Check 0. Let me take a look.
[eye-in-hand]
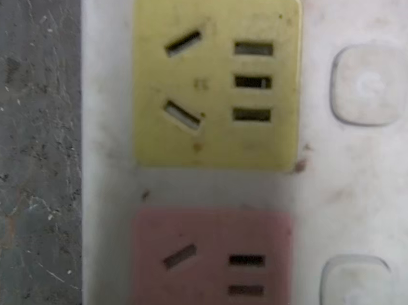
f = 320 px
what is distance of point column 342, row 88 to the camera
about 5.8 cm

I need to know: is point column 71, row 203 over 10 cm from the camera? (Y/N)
Y

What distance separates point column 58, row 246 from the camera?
about 17.9 cm

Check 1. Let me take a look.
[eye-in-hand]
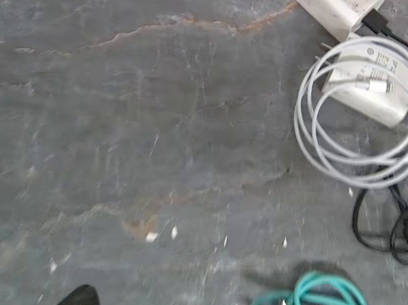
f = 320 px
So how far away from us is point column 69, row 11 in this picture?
about 26.4 cm

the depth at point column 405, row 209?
about 21.0 cm

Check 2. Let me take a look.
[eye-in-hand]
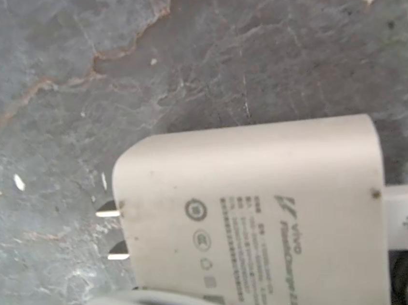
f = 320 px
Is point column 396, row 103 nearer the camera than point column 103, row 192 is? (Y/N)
Y

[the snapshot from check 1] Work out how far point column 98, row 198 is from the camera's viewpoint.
about 22.9 cm

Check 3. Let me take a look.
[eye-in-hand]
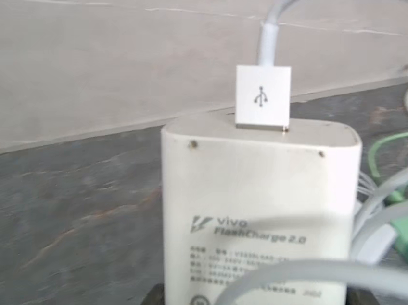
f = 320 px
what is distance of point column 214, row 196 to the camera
about 7.4 cm

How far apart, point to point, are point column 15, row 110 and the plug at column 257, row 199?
about 45.4 cm

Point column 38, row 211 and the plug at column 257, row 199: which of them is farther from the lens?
point column 38, row 211

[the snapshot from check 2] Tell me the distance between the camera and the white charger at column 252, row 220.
about 6.8 cm

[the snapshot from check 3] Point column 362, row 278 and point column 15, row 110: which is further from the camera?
point column 15, row 110

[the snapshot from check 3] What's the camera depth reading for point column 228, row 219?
about 7.4 cm

